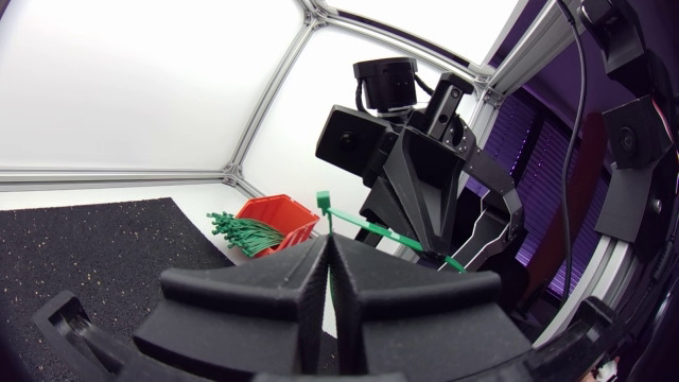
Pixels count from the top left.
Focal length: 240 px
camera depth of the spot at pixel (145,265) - 12.5 inches
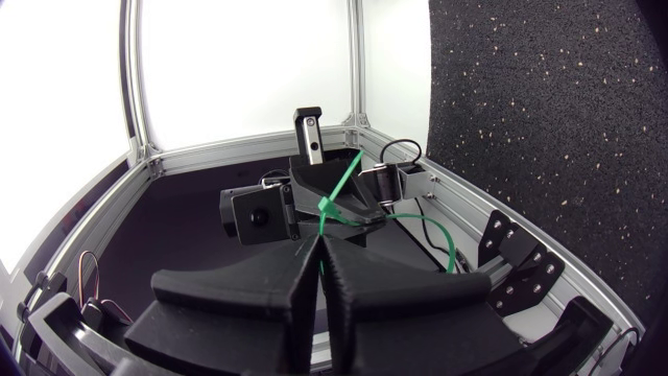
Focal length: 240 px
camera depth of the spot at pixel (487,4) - 9.1 inches
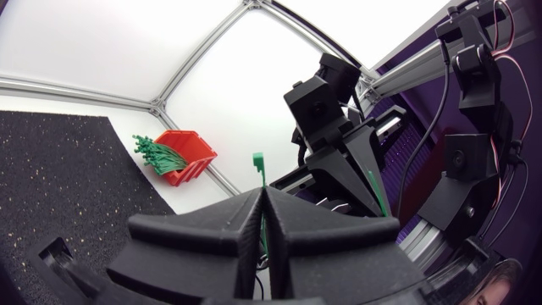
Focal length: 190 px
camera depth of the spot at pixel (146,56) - 24.2 inches
